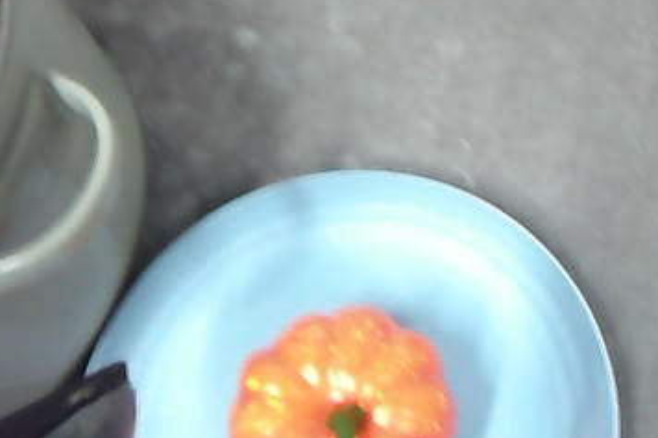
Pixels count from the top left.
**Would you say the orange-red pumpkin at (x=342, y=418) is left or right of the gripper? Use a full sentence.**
In this image, the orange-red pumpkin at (x=342, y=418) sits on the gripper's left.

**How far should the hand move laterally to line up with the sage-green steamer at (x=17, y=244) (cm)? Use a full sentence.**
Measured sideways from the fingers, the position of the sage-green steamer at (x=17, y=244) is 12.5cm left.

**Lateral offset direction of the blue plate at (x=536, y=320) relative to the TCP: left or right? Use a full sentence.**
From the hand's current position, the blue plate at (x=536, y=320) is to the right.

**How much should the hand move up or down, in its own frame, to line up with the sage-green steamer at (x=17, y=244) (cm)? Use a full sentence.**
For the arm to point straight at the sage-green steamer at (x=17, y=244), its up/down shift in the gripper frame is 2.5cm down.

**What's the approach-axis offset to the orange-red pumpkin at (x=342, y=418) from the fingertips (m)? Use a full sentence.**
Depth-wise, along the approach, the orange-red pumpkin at (x=342, y=418) lies in front of the fingers by 0.117m.

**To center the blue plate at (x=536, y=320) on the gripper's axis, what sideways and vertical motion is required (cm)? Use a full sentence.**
Aligning the claw with the blue plate at (x=536, y=320) in the gripper's frame takes 4.5cm right and 8.7cm down.

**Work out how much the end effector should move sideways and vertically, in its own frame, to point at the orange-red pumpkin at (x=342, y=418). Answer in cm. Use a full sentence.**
In gripper coordinates, pointing the fingers straight at the orange-red pumpkin at (x=342, y=418) calls for a shift of 2.8cm left and 8.6cm down.

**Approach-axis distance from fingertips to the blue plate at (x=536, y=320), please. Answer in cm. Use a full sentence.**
Measured along the approach axis, the fingertips are short of the blue plate at (x=536, y=320) by 18.7cm.

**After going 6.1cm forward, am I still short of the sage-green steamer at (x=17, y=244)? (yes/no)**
Yes.

